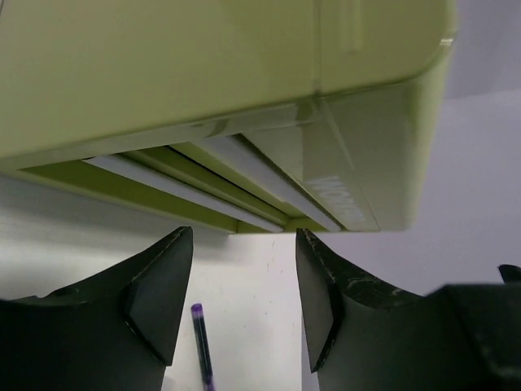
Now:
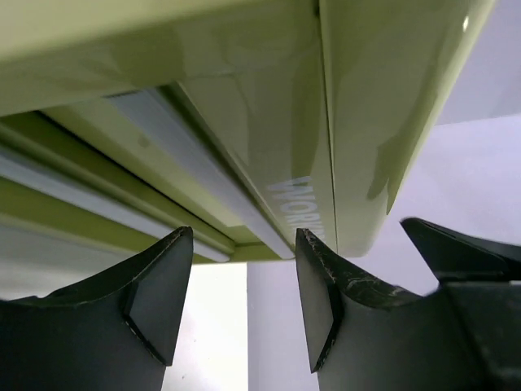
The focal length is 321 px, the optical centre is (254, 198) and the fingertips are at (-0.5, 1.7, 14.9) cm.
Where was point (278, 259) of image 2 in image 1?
[324, 231]
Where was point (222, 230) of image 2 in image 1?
[278, 207]
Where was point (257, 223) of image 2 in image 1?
[303, 204]
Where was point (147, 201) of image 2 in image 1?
[224, 192]
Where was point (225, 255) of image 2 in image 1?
[279, 227]
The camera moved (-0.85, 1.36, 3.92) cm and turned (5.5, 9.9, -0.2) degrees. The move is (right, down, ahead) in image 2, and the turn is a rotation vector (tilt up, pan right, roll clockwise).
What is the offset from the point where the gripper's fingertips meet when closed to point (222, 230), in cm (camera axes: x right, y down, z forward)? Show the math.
Same point in image 1: (278, 207)
Lens distortion: small
Without the rotation = (278, 207) rotated by (-5.5, -9.9, 0.2) degrees = (222, 238)
Shift in y = 238 − 230 = 8 px, too small to triangulate
Depth by eye ≈ 26.6 cm
Right of the camera = (x − centre x) × depth / focal length = (222 − 254) × 26.6 / 321 = -2.7 cm
Down from the camera = (y − centre y) × depth / focal length = (230 − 198) × 26.6 / 321 = 2.7 cm
From the fingertips = (right, down, depth) − fingertips = (-2.7, 2.7, 26.6) − (-0.5, 1.7, 14.9) = (-2.2, 1.0, 11.7) cm
Is that point where the fingertips would close? no
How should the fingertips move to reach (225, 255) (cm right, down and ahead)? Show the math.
Same point in image 1: (279, 227)
Lens distortion: small
Without the rotation = (279, 227) rotated by (-5.5, -9.9, 0.2) degrees = (223, 259)
Shift in y = 259 − 255 = 4 px, too small to triangulate
Depth by eye ≈ 29.2 cm
Right of the camera = (x − centre x) × depth / focal length = (225 − 254) × 29.2 / 321 = -2.6 cm
Down from the camera = (y − centre y) × depth / focal length = (255 − 198) × 29.2 / 321 = 5.2 cm
From the fingertips = (right, down, depth) − fingertips = (-2.6, 5.2, 29.2) − (-0.5, 1.7, 14.9) = (-2.1, 3.5, 14.3) cm
Is that point where the fingertips would close? no
